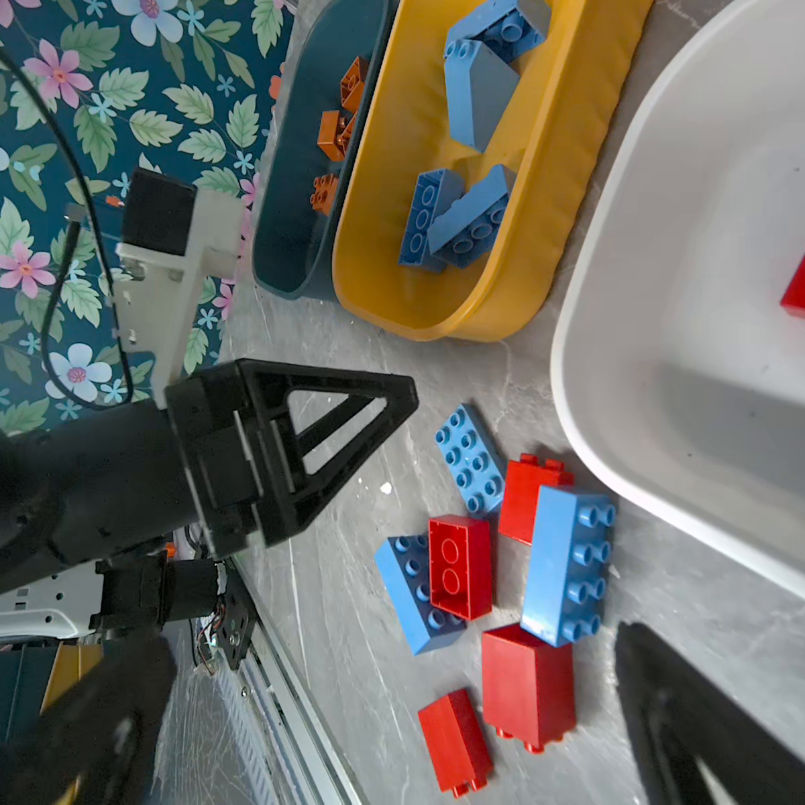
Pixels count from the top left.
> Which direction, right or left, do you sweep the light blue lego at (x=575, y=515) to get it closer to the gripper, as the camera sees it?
Left.
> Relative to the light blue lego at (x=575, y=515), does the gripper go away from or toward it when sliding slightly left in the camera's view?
Away from.
